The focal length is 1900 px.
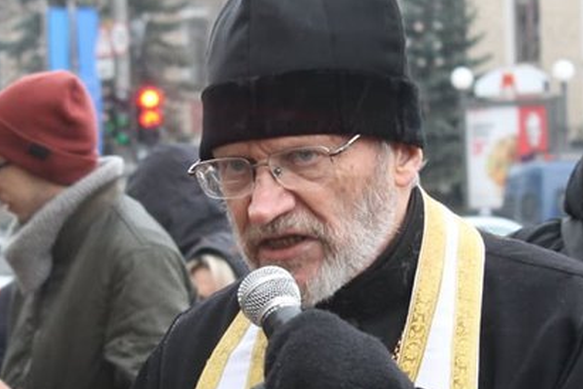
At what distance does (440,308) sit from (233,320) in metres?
0.38

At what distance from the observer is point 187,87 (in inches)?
1958

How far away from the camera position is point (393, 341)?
2848 millimetres

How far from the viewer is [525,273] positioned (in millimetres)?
2856

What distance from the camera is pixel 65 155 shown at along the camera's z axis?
17.3ft

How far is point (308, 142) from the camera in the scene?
9.21 feet

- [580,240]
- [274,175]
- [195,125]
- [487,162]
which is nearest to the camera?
[274,175]

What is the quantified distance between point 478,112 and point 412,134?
33.7m

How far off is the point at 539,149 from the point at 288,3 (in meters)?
33.2

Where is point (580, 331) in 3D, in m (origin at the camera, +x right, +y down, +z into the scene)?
(0.42, 0.20, 2.74)

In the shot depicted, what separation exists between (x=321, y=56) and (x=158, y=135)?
20.8 meters

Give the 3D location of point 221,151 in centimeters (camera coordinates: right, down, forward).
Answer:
(-11, -7, 288)

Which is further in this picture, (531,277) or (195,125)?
(195,125)

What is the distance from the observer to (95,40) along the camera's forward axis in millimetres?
26571

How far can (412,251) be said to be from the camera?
114 inches

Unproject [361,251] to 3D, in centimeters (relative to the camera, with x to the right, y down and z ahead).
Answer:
(10, 9, 283)

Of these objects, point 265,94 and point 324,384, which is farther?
point 265,94

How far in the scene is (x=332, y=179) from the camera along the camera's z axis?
2810 millimetres

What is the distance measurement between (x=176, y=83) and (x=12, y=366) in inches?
1759

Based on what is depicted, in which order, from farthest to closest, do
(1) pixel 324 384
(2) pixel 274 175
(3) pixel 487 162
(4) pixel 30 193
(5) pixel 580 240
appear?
1. (3) pixel 487 162
2. (4) pixel 30 193
3. (5) pixel 580 240
4. (2) pixel 274 175
5. (1) pixel 324 384

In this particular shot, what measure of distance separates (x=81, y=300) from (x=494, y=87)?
3317 centimetres

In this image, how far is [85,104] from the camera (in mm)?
5444

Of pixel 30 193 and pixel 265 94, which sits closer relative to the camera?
pixel 265 94
